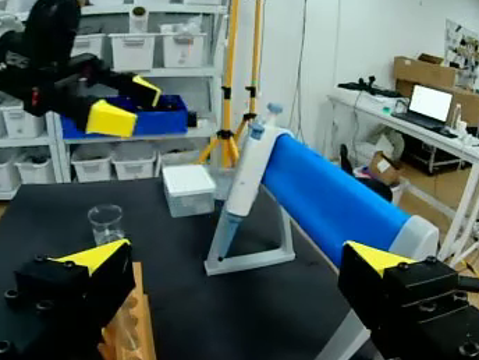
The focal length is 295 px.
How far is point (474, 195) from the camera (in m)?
2.230
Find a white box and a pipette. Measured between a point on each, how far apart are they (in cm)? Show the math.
White box: at (187, 187), depth ≈ 63.4 cm
Pipette: at (241, 193), depth ≈ 36.2 cm
Gap across the image ≈ 12.2 cm
Depth gap = 63.4 - 36.2 = 27.2 cm
Straight-line distance = √(gap across the image² + depth gap²) = √(12.2² + 27.2²) = 29.8 cm
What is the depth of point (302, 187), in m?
0.286
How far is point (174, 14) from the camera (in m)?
1.939
